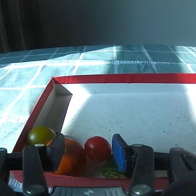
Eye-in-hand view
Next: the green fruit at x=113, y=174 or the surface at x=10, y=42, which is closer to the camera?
the green fruit at x=113, y=174

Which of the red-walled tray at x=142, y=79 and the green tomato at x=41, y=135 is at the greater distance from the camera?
the red-walled tray

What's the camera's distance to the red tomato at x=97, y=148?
17.1 centimeters

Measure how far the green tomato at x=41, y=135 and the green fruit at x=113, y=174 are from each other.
9.0 centimeters

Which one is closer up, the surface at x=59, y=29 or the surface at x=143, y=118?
the surface at x=143, y=118

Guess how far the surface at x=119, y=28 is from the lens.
105.3 centimeters

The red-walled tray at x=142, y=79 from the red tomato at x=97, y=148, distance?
16.8 centimeters

